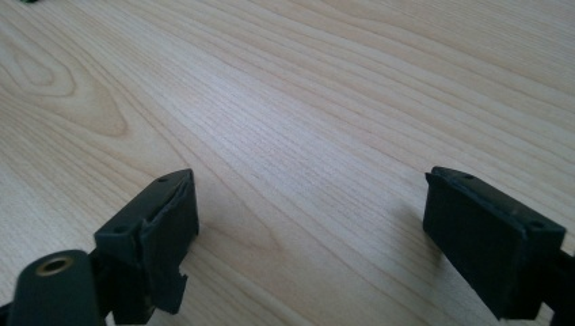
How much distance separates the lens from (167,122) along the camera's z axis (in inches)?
5.02

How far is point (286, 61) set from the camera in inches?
5.59

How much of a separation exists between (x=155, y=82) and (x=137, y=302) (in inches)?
4.17

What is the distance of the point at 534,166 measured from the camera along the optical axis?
0.118m

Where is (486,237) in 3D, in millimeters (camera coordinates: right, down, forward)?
(46, 17, 67)

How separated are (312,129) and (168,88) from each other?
0.069 m

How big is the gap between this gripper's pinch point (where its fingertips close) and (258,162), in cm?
2.2

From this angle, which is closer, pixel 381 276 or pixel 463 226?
pixel 463 226

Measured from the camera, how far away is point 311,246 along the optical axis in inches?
4.11

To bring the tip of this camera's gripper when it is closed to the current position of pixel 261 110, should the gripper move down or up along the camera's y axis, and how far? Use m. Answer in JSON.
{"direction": "up", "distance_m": 0.029}

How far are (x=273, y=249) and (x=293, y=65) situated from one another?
0.085 m

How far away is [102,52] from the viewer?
5.81 inches

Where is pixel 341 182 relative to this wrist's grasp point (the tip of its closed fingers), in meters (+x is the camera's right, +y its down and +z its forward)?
(0.012, 0.001, 0.003)

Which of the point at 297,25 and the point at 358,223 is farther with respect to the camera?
the point at 297,25

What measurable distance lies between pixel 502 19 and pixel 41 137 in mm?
233

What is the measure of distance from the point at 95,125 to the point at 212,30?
74 millimetres

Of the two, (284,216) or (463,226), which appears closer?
(463,226)

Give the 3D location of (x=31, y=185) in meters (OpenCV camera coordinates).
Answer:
(-0.101, 0.009, 0.116)

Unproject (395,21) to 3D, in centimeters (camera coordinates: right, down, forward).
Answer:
(5.8, -7.5, 15.6)

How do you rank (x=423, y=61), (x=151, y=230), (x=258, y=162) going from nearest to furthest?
(x=151, y=230) < (x=258, y=162) < (x=423, y=61)

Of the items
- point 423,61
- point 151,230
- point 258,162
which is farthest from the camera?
point 423,61

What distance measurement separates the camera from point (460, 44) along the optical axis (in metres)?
0.148

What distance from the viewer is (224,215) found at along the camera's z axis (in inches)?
4.32

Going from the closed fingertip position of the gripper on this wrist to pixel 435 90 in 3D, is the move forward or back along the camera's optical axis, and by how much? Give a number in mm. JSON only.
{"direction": "forward", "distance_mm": 22}

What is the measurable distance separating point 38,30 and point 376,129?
18.0 cm

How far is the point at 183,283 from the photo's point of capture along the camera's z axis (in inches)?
3.68

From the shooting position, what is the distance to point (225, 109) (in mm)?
130
